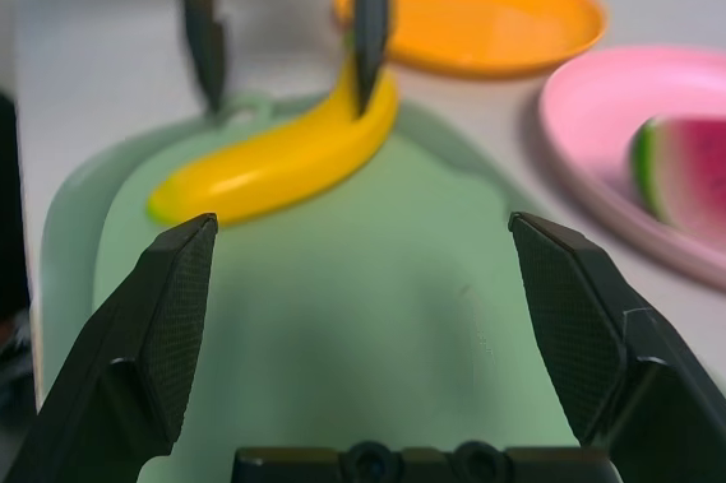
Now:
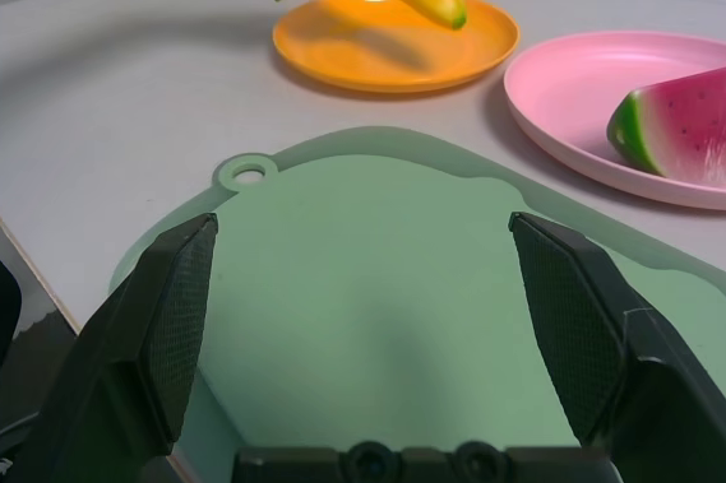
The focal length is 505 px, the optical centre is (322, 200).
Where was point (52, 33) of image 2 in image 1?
out of view
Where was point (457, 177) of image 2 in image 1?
[446, 171]
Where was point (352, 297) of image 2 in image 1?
[271, 259]
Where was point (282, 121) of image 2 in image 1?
[305, 73]
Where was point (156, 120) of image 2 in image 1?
hidden
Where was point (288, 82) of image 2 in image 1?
[334, 36]
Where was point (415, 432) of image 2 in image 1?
[251, 402]
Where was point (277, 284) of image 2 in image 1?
hidden
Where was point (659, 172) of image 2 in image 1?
[672, 225]
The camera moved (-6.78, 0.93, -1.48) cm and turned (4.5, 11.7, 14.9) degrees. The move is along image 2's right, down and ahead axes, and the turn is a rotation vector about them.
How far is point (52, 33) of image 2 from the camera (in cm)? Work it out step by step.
In image 1: out of view, so can't triangulate
Depth by eye ≈ 47.2 cm
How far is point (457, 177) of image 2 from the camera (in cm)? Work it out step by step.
In image 1: (446, 171)
Lens distortion: small
With the camera's turn undone = (446, 171) rotated by (-4.5, -11.7, -14.9) degrees = (335, 194)
Shift in x = 335 − 457 = -122 px
Pixels from centre = 335 − 322 = 13 px
Depth = (focal length × move right − pixels from centre × move ahead) ÷ shift = (505 × (-6.78) − 13 × (-1.48)) ÷ (-122) = (-3423.9 − (-19.24)) ÷ (-122) = -3404.66 ÷ (-122) = 27.9 cm
